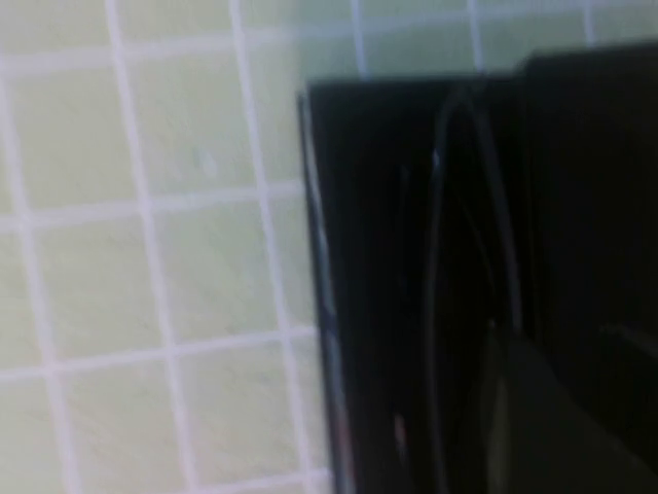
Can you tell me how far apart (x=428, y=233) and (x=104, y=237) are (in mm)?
114

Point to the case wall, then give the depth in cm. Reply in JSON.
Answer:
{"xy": [334, 310], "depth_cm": 19.6}

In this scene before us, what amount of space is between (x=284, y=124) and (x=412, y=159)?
0.189 ft

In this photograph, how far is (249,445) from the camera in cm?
22.4

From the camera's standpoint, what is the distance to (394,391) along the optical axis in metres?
0.191

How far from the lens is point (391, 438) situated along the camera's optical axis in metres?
0.193

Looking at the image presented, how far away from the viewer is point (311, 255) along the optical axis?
0.210 meters

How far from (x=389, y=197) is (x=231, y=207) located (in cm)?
6.4

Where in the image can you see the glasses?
[452, 206]

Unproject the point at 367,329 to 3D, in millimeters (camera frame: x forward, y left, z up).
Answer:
(190, -12, -21)

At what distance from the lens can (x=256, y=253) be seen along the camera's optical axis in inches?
8.86

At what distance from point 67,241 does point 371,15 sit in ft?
0.438

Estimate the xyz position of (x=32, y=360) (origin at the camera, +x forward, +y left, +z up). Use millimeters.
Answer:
(218, 102, -35)

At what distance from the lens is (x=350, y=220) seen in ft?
0.622

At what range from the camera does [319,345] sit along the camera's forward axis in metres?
0.216

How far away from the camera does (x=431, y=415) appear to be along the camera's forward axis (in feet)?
0.626
